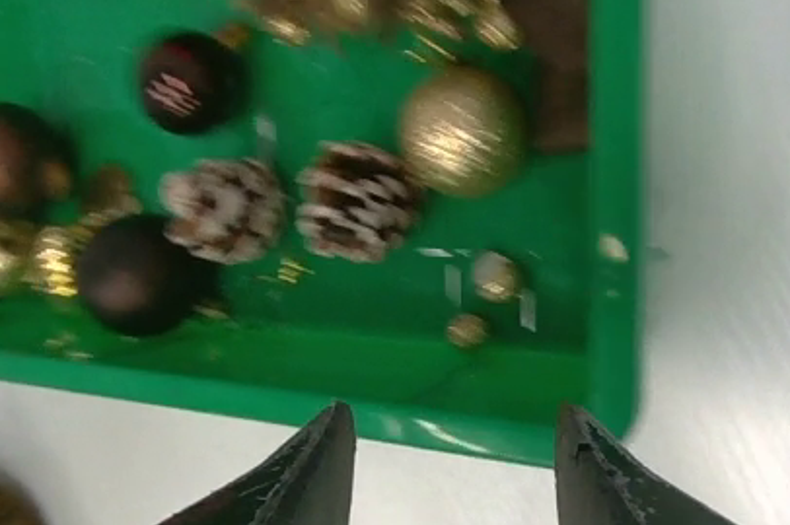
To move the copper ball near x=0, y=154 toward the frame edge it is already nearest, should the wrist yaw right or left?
right
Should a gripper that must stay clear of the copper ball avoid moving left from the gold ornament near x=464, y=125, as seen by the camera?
yes
